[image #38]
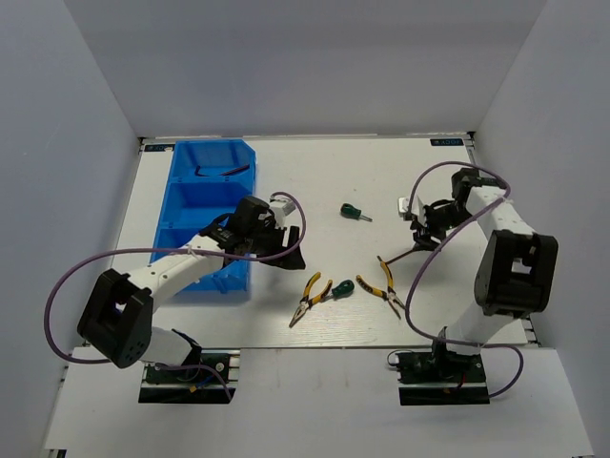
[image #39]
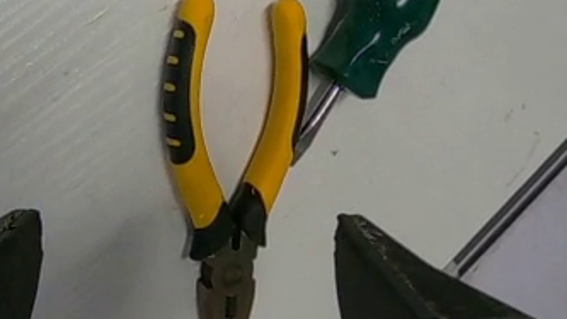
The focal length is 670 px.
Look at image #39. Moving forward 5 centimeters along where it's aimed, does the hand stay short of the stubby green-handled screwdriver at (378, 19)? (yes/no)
Yes

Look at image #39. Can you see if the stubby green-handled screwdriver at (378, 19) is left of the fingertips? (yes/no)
No

